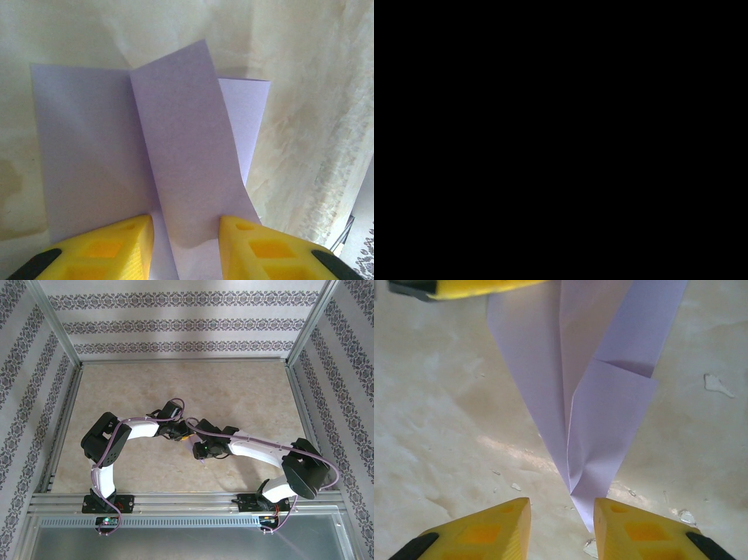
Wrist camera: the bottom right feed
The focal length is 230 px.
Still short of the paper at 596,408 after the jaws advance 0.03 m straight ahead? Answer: yes
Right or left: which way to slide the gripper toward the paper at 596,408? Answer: Right, as far as I can tell.
